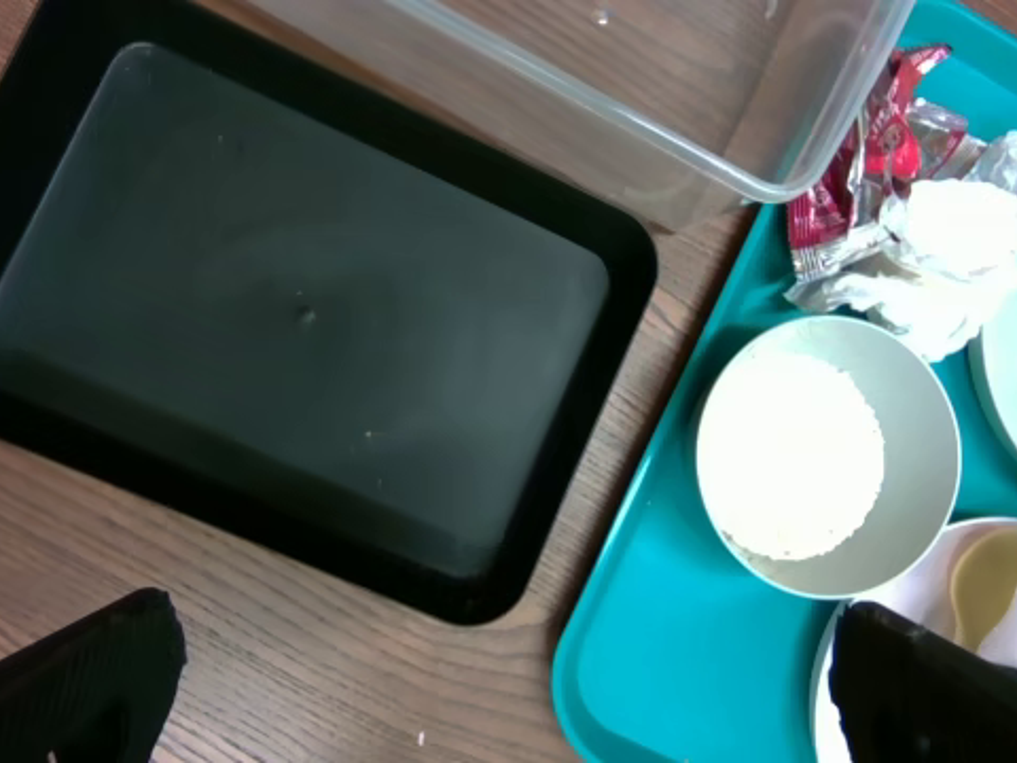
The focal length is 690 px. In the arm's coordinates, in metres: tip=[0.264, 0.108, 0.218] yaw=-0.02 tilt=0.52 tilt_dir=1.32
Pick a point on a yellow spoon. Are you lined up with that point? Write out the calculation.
Yellow spoon: at (988, 571)
Spot straight below the gripper: (440, 481)
Gap right in the image ≈ 0.271 m
Gap up in the image ≈ -0.044 m
Image right, in the arm's axes = (cos(yaw), sin(yaw)) = (cos(-0.02), sin(-0.02)) = (1.000, -0.020)
Image up, in the arm's axes = (-sin(yaw), cos(yaw)) = (0.020, 1.000)
Move = gap right · image right + gap up · image up = 0.271 · (1.000, -0.020) + (-0.044) · (0.020, 1.000) = (0.270, -0.049) m
Goal = tip + move = (0.264, 0.108) + (0.270, -0.049) = (0.534, 0.059) m
Distance to move = √(0.270² + (-0.049)²) = 0.274 m
Lined up (within 0.02 m)? 0.274 ≥ 0.02, so no
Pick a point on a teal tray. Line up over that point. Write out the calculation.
Teal tray: at (683, 664)
Spot straight below the gripper: (440, 481)
Gap right in the image ≈ 0.117 m
Gap up in the image ≈ -0.088 m
Image right, in the arm's axes = (cos(yaw), sin(yaw)) = (cos(-0.02), sin(-0.02)) = (1.000, -0.020)
Image up, in the arm's axes = (-sin(yaw), cos(yaw)) = (0.020, 1.000)
Move = gap right · image right + gap up · image up = 0.117 · (1.000, -0.020) + (-0.088) · (0.020, 1.000) = (0.115, -0.090) m
Goal = tip + move = (0.264, 0.108) + (0.115, -0.090) = (0.379, 0.018) m
Distance to move = √(0.115² + (-0.090)²) = 0.146 m
Lined up already (within 0.02 m)? 0.146 ≥ 0.02, so no
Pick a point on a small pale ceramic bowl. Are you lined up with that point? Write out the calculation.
Small pale ceramic bowl: at (848, 342)
Spot straight below the gripper: (440, 481)
Gap right in the image ≈ 0.180 m
Gap up in the image ≈ 0.066 m
Image right, in the arm's axes = (cos(yaw), sin(yaw)) = (cos(-0.02), sin(-0.02)) = (1.000, -0.020)
Image up, in the arm's axes = (-sin(yaw), cos(yaw)) = (0.020, 1.000)
Move = gap right · image right + gap up · image up = 0.180 · (1.000, -0.020) + 0.066 · (0.020, 1.000) = (0.181, 0.062) m
Goal = tip + move = (0.264, 0.108) + (0.181, 0.062) = (0.445, 0.170) m
Distance to move = √(0.181² + 0.062²) = 0.191 m
Lined up (within 0.02 m)? 0.191 ≥ 0.02, so no
